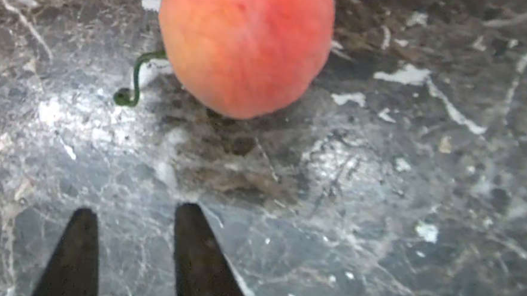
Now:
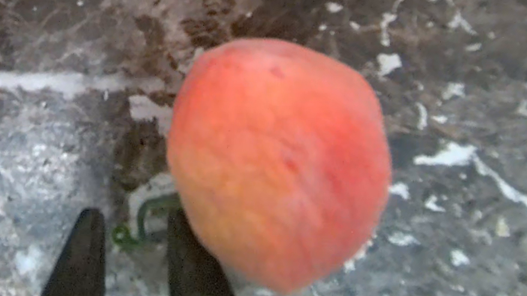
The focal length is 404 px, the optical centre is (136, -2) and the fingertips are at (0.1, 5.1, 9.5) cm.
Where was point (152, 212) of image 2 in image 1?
[148, 85]
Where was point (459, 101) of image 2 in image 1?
[421, 29]
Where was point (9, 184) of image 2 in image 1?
[41, 47]
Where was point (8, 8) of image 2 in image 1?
out of view
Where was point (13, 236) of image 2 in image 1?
[39, 89]
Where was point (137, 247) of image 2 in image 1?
[133, 112]
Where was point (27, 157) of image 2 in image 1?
[57, 28]
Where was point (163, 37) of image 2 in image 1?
out of view
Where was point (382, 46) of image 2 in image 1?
out of view
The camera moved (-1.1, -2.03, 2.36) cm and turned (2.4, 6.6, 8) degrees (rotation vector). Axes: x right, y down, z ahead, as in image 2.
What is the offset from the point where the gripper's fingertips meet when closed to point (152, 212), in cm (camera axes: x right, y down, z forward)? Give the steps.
Same point in image 1: (148, 85)
Lens distortion: small
Corrected for the turn = (148, 85) rotated by (-2.4, -6.6, -8) degrees = (115, 104)
Disparity in y = 104 - 212 = -108 px
Pixels from centre = 104 - (-2) = 106 px
Depth = (focal length * move down - pixels from centre * move ahead) / disparity = (404 * (-2.03) - 106 * 2.36) / (-108) = (-820.12 - 250.16) / (-108) = -1070.28 / (-108) = 9.9 cm
Right of the camera ~ 0.4 cm
Down from the camera ~ 4.9 cm
From the fingertips = (right, down, depth) - fingertips = (0.4, 4.9, 9.9) - (0.1, 5.1, 9.5) = (0.3, -0.2, 0.4) cm
Would the fingertips close on that exact spot? yes
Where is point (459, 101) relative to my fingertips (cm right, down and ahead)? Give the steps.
Same point in image 1: (421, 29)
Lens distortion: small
Corrected for the turn = (421, 29) rotated by (-2.4, -6.6, -8) degrees = (359, 9)
Disparity in x = 359 - 459 = -100 px
Pixels from centre = 359 - 136 = 223 px
Depth = (focal length * move right - pixels from centre * move ahead) / disparity = (404 * (-1.1) - 223 * 2.36) / (-100) = (-444.4 - 526.28) / (-100) = -970.68 / (-100) = 9.7 cm
Right of the camera ~ 7.8 cm
Down from the camera ~ 2.3 cm
From the fingertips = (right, down, depth) - fingertips = (7.8, 2.3, 9.7) - (0.1, 5.1, 9.5) = (7.7, -2.8, 0.2) cm
Would the fingertips close on that exact spot? no
